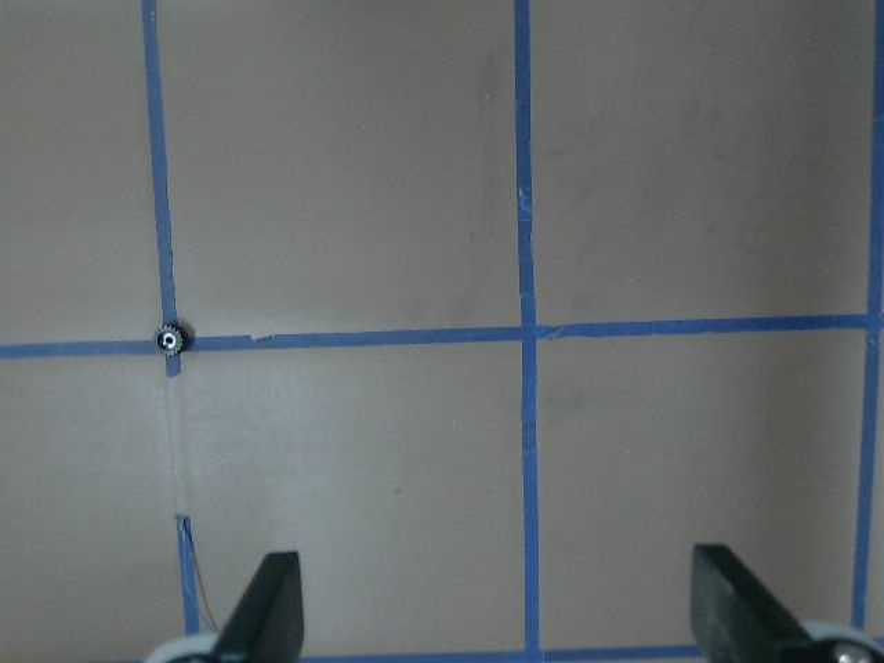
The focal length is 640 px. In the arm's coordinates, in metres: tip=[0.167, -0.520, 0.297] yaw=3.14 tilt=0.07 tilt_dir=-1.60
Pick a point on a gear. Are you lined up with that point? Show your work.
Gear: at (170, 339)
Going straight down, the gripper lands at: (463, 397)
Offset right in the image ≈ -0.200 m
Offset up in the image ≈ 0.046 m
Image right, in the arm's axes = (cos(yaw), sin(yaw)) = (cos(3.14), sin(3.14)) = (-1.000, 0.002)
Image up, in the arm's axes = (-sin(yaw), cos(yaw)) = (-0.002, -1.000)
Move = offset right × image right + offset up × image up = -0.200 × (-1.000, 0.002) + 0.046 × (-0.002, -1.000) = (0.200, -0.046) m
Goal = tip + move = (0.167, -0.520) + (0.200, -0.046) = (0.367, -0.566) m
Distance to move = √(0.200² + (-0.046)²) = 0.205 m
Lined up (within 0.02 m)? 0.205 ≥ 0.02, so no
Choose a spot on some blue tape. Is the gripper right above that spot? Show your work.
Blue tape: at (183, 524)
Going straight down, the gripper lands at: (463, 397)
Offset right in the image ≈ -0.203 m
Offset up in the image ≈ -0.087 m
Image right, in the arm's axes = (cos(yaw), sin(yaw)) = (cos(3.14), sin(3.14)) = (-1.000, 0.002)
Image up, in the arm's axes = (-sin(yaw), cos(yaw)) = (-0.002, -1.000)
Move = offset right × image right + offset up × image up = -0.203 × (-1.000, 0.002) + (-0.087) × (-0.002, -1.000) = (0.203, 0.087) m
Goal = tip + move = (0.167, -0.520) + (0.203, 0.087) = (0.370, -0.433) m
Distance to move = √(0.203² + 0.087²) = 0.221 m
Lined up (within 0.02 m)? 0.221 ≥ 0.02, so no
